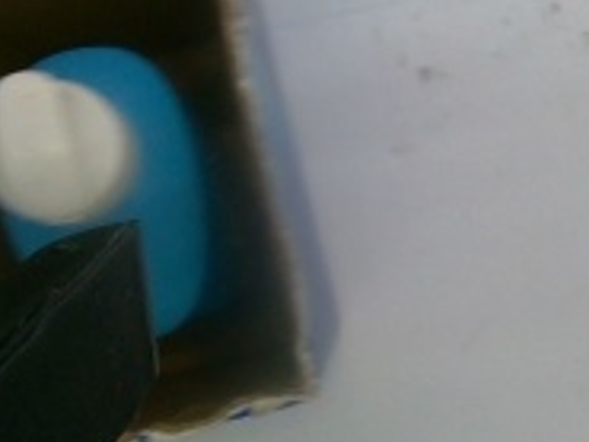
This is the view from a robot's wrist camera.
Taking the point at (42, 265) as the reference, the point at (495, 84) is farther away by 261 mm.
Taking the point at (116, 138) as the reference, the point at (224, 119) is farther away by 175 mm.
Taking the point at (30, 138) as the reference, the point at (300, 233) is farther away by 199 mm.
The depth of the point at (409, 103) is 354 mm.
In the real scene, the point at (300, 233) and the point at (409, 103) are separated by 88 mm, point to point.
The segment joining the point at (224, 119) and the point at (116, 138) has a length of 178 mm.
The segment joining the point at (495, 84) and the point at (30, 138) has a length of 257 mm.
